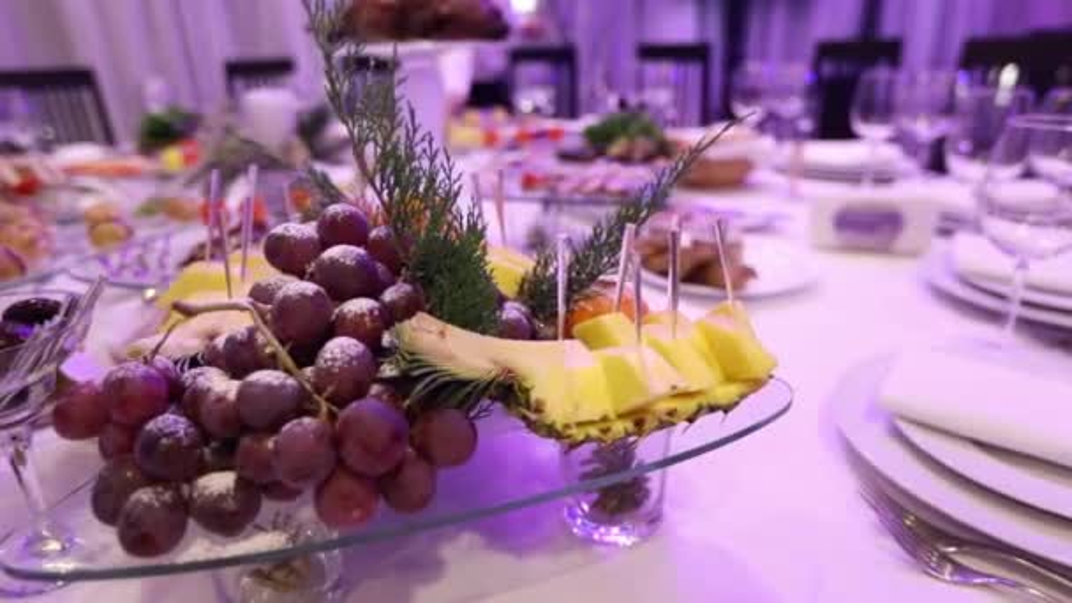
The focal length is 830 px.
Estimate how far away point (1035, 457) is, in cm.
58.5
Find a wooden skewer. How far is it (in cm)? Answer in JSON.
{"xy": [247, 217], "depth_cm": 68.2}
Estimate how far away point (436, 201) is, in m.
0.555
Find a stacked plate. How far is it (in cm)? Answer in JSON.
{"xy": [847, 161], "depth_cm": 150.6}
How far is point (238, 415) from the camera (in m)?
0.487
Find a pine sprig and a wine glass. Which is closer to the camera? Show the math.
Pine sprig: at (605, 240), depth ≈ 62.3 cm
Wine glass: at (873, 111), depth ≈ 134.2 cm
Depths: 62.3 < 134.2
Closer: pine sprig
